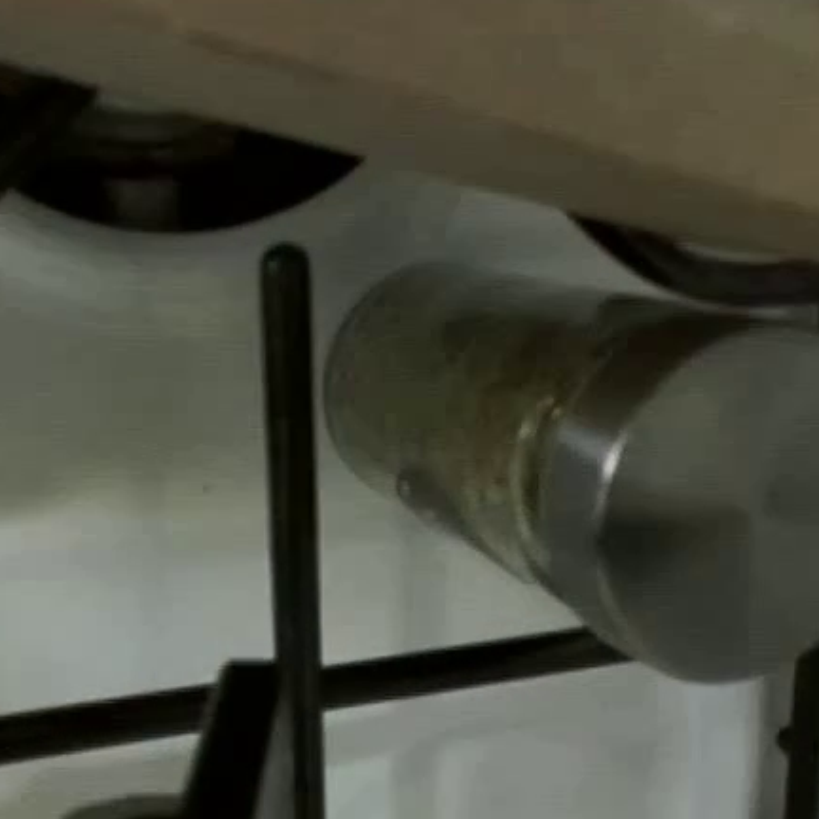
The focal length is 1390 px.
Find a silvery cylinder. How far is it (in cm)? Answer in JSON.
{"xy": [653, 454], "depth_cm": 16.0}
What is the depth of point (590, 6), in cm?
10.6
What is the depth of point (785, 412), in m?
0.165
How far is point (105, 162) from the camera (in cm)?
22.2
